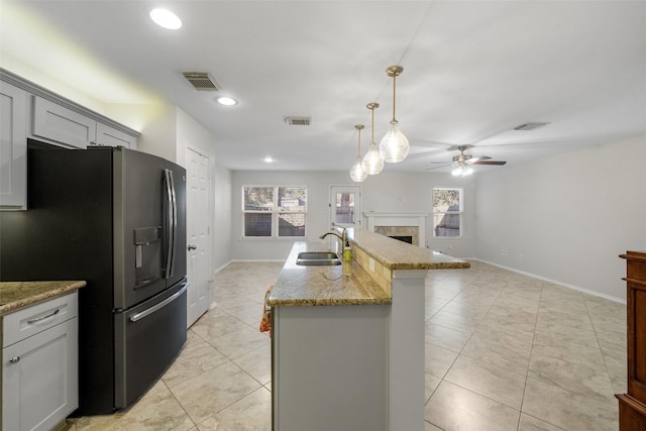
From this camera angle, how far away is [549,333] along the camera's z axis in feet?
9.38

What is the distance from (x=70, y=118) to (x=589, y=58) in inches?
153

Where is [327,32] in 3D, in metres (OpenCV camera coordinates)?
(0.03, -1.16, 1.61)

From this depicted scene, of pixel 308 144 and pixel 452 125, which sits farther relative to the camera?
pixel 308 144

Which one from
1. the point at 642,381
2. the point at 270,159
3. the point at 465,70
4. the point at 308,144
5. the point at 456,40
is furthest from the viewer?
the point at 270,159

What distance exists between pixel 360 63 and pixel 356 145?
2416 millimetres

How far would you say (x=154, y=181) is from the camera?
2.00m

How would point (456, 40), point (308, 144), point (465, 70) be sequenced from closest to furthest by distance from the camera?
1. point (456, 40)
2. point (465, 70)
3. point (308, 144)

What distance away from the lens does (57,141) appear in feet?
6.04

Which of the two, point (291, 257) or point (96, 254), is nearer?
point (96, 254)

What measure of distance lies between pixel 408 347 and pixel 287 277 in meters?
0.89

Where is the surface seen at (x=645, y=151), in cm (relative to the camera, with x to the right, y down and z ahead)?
(454, -90, 356)

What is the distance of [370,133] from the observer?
3.64 m

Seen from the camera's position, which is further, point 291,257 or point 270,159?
point 270,159

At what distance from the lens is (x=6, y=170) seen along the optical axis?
60.4 inches

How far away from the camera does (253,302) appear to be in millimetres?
3877

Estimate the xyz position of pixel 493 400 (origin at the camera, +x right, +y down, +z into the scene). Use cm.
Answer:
(125, 136, 187)

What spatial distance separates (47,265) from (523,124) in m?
4.86

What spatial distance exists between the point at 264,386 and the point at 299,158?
4.23 m

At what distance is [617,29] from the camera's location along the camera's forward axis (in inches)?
61.9

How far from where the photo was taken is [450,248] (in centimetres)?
719

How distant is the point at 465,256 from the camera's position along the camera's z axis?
7207 millimetres

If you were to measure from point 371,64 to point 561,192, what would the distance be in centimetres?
503
